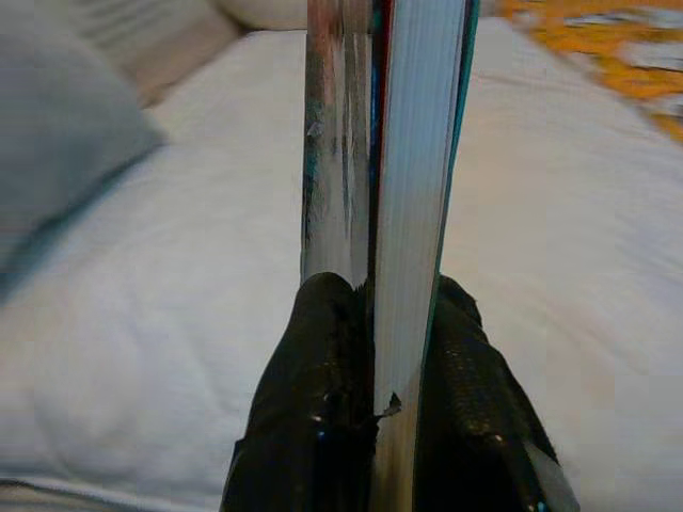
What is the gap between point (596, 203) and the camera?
0.427 metres

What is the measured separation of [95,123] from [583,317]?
0.493 metres

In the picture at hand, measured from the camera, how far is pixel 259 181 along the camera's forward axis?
51.1 centimetres

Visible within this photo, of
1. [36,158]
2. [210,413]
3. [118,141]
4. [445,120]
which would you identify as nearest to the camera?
[445,120]

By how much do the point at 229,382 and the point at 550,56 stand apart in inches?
33.20

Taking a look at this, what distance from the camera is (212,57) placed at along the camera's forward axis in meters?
0.974

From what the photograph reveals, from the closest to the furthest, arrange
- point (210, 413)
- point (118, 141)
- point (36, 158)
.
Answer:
point (210, 413)
point (36, 158)
point (118, 141)

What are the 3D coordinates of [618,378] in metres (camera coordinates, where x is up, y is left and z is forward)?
(-0.084, -0.189, 0.293)

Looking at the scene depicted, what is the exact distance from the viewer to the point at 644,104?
1.966 ft

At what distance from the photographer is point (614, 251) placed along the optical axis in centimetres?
37.0

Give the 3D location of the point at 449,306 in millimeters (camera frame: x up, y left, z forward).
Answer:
(-9, -19, 74)

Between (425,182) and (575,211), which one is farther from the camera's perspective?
(575,211)

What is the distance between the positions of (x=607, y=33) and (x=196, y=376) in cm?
101.6

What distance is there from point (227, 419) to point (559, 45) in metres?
0.924

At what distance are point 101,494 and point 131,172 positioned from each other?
0.347 m

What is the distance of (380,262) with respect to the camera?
2.51 inches

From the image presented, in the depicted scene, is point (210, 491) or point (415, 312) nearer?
point (415, 312)

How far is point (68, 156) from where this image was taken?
1.379ft

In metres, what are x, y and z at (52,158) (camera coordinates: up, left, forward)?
(0.089, 0.266, 0.402)

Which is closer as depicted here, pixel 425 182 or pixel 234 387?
pixel 425 182

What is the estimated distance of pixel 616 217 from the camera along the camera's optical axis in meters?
0.407

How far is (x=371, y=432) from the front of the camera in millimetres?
63

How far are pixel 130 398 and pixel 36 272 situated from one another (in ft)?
0.548
